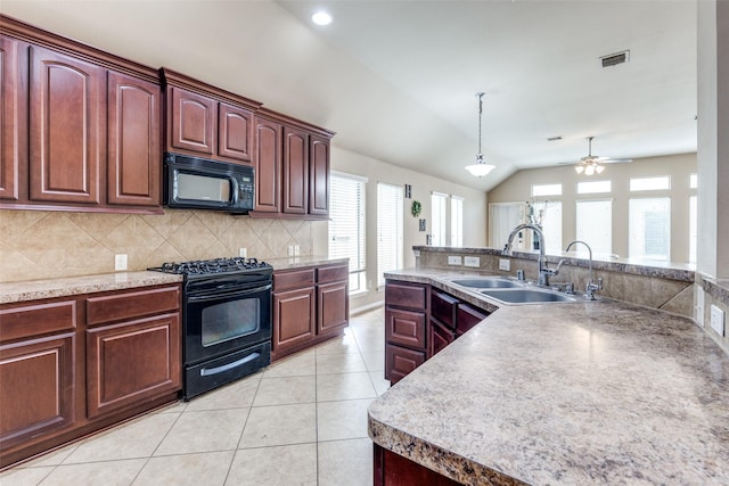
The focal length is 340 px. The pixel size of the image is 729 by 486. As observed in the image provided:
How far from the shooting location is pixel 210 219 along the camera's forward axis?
3295 mm

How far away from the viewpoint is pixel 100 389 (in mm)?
2092

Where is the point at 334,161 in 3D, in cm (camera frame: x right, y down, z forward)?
(-41, -111, 465)

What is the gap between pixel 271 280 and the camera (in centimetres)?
315

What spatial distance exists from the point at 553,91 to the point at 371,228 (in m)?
2.98

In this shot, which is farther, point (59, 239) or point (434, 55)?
point (434, 55)

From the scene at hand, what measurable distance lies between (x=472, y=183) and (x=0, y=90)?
8.30m

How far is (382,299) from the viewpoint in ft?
18.7

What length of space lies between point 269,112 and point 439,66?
1.80m

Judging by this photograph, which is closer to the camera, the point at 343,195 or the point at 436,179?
the point at 343,195

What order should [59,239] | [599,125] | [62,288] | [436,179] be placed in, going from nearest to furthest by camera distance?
[62,288] < [59,239] < [599,125] < [436,179]

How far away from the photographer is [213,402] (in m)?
2.54

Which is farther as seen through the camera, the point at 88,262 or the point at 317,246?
the point at 317,246

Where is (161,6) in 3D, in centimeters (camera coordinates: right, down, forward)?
(-137, -160, 231)

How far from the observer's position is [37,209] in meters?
2.07

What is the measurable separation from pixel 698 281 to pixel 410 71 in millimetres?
3141

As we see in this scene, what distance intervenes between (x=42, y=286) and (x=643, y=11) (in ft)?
15.1

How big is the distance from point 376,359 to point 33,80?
326 cm

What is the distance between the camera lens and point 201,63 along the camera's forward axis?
2797 mm

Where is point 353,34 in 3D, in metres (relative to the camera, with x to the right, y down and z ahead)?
(-0.09, -1.80, 2.95)

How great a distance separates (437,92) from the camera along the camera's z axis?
13.9 feet

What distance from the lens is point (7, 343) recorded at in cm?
175

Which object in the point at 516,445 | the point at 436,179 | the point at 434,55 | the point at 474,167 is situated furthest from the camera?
the point at 436,179
